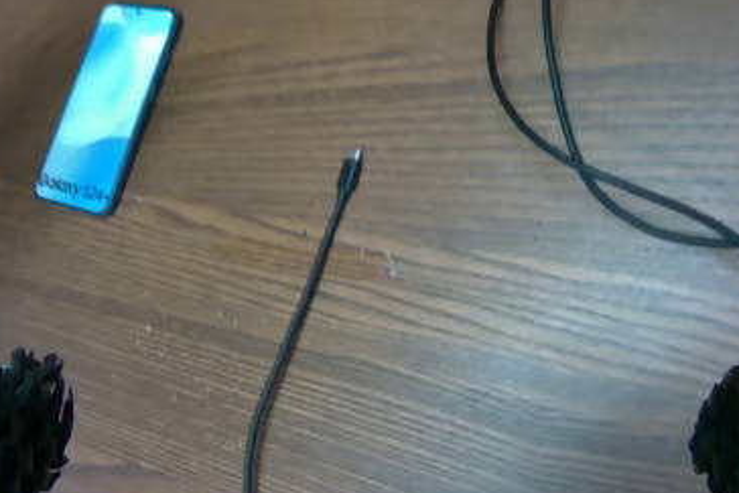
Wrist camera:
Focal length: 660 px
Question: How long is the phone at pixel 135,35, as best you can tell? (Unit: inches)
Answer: 6.2 inches.

